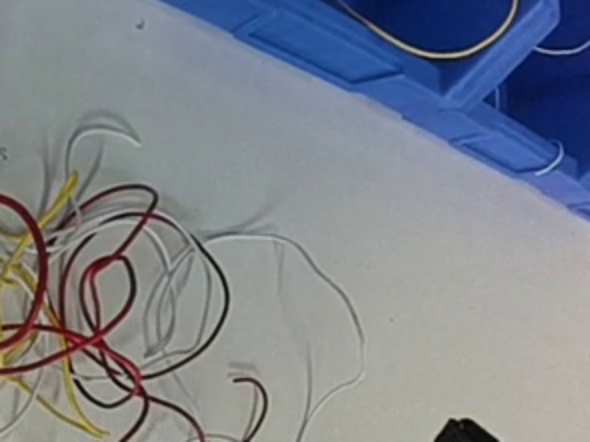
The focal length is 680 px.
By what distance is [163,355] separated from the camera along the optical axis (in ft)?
0.91

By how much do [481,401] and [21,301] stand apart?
307 mm

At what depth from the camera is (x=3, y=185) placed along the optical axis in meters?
0.23

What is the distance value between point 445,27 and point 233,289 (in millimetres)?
160

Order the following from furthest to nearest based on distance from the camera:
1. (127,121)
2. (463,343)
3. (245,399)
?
(463,343) → (245,399) → (127,121)

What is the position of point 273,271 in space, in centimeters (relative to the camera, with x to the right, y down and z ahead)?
(-1.0, 2.3, 31.7)

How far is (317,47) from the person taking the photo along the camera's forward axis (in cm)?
28.7

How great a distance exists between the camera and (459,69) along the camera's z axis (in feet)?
1.01

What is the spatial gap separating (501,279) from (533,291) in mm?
46

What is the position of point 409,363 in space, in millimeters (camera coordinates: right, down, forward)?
(66, 80, 381)

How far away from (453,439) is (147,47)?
0.22 metres

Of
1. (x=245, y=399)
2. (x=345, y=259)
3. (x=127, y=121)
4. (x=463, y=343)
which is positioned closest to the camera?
(x=127, y=121)

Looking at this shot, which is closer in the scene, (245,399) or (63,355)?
(63,355)

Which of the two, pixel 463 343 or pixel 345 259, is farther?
pixel 463 343

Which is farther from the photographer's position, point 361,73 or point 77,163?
point 361,73

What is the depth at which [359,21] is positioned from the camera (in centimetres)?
28.8

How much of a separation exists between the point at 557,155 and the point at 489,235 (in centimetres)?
7.3

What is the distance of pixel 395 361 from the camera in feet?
1.23

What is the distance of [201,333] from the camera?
0.29m

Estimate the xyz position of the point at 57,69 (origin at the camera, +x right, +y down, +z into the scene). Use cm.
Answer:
(-9.2, -5.9, 25.0)

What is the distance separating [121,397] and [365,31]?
183 millimetres

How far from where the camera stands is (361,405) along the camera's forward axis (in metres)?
0.35

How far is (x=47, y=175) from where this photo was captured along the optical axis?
246mm
